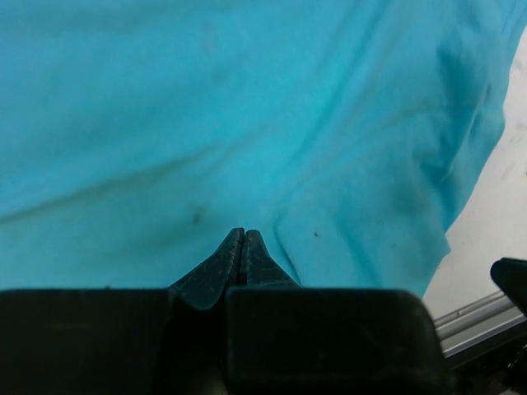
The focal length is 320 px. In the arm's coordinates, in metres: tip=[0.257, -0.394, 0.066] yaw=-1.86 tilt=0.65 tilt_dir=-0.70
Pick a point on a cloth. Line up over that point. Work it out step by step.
Cloth: at (333, 127)
Where the gripper would land: (226, 208)
Error right in the picture ≈ 0.065 m
Error up in the picture ≈ 0.045 m
Picture right, in the arm's axes = (cos(yaw), sin(yaw)) = (cos(-1.86), sin(-1.86)) = (-0.285, -0.958)
Picture up, in the arm's axes = (-sin(yaw), cos(yaw)) = (0.958, -0.285)
Move = error right × picture right + error up × picture up = 0.065 × (-0.285, -0.958) + 0.045 × (0.958, -0.285) = (0.025, -0.075) m
Goal = tip + move = (0.257, -0.394) + (0.025, -0.075) = (0.282, -0.469) m
Distance to move = √(0.025² + (-0.075)²) = 0.079 m
Lined up already (within 0.02 m)? 0.079 ≥ 0.02, so no
